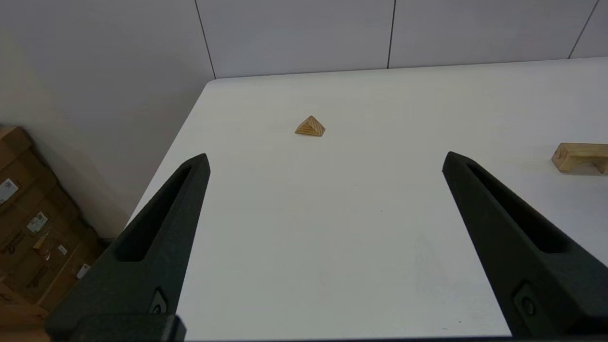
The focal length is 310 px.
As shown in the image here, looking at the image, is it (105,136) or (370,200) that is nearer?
(370,200)

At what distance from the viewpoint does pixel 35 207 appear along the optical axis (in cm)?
93.6

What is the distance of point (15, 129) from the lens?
2.852 ft

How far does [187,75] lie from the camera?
2.408ft

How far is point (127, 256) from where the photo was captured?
76 mm

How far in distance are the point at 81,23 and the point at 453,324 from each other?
0.847 m

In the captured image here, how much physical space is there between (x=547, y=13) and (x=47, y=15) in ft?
3.395

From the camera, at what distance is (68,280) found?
1.071 meters

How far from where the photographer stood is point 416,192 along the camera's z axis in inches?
15.86

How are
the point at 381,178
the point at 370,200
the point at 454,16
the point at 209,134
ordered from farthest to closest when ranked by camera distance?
the point at 454,16
the point at 209,134
the point at 381,178
the point at 370,200

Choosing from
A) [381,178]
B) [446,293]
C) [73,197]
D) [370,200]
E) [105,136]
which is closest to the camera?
[446,293]

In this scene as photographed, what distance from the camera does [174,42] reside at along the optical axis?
2.248 feet

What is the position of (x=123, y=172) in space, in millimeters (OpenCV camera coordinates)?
(-543, 6, 937)

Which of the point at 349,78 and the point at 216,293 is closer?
the point at 216,293

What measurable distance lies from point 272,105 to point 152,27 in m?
0.320

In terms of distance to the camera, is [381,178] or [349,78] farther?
[349,78]

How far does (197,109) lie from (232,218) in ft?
1.018

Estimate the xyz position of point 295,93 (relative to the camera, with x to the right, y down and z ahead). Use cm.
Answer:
(-1.8, -15.8, 64.1)

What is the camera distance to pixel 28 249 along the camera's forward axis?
3.006 feet

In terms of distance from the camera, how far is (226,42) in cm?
68.5

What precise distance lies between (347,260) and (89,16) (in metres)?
0.722

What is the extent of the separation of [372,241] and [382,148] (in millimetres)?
178

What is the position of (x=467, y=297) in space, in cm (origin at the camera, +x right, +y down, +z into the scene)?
(15.7, 12.1, 29.1)
